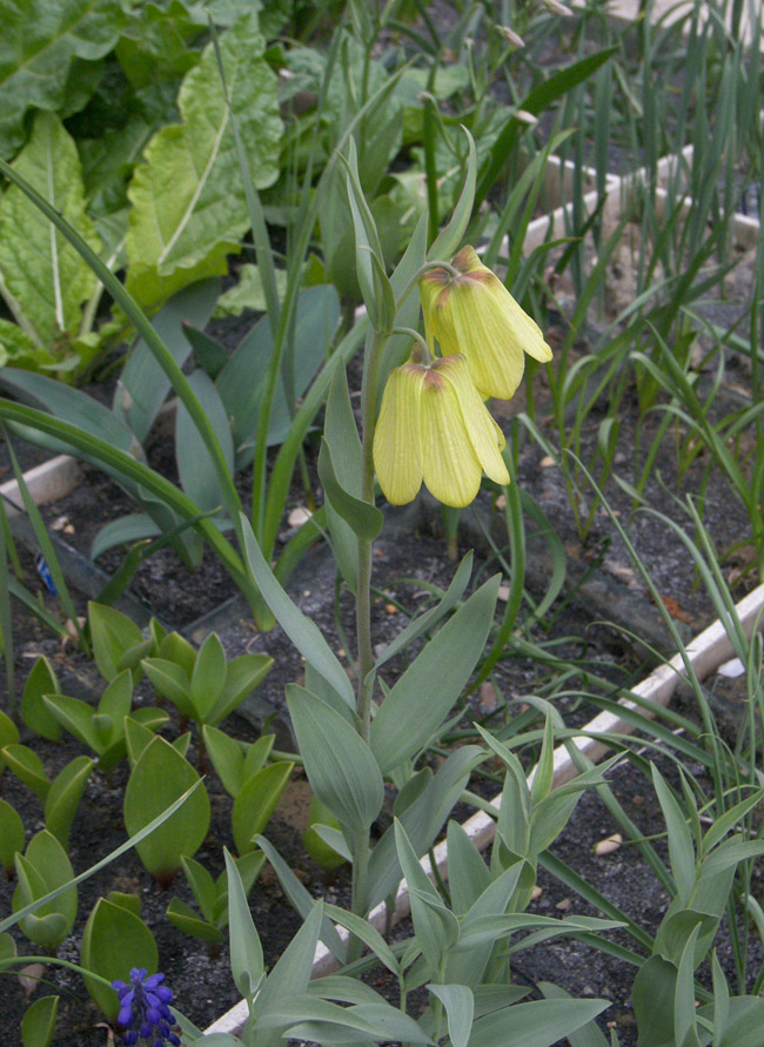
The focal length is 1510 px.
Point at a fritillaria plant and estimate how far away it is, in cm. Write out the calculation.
Location: (402, 456)
Edge pixels: (355, 950), (473, 145)
Apparent size = √((473 − 355)² + (950 − 145)²) = 814 px
Physical size ≈ 26.6 cm
Distance = focal length × physical size ÷ apparent size = 1510 × 26.6 ÷ 814 = 49.3 cm
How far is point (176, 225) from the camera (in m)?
0.901
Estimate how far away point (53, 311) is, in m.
0.891
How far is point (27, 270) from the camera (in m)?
0.884
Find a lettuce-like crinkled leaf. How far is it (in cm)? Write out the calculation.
Location: (202, 169)
Edge pixels: (148, 308), (256, 19)
Apparent size = √((256 − 148)² + (308 − 19)²) = 309 px
Physical size ≈ 18.5 cm
Distance = focal length × physical size ÷ apparent size = 1510 × 18.5 ÷ 309 = 90.4 cm
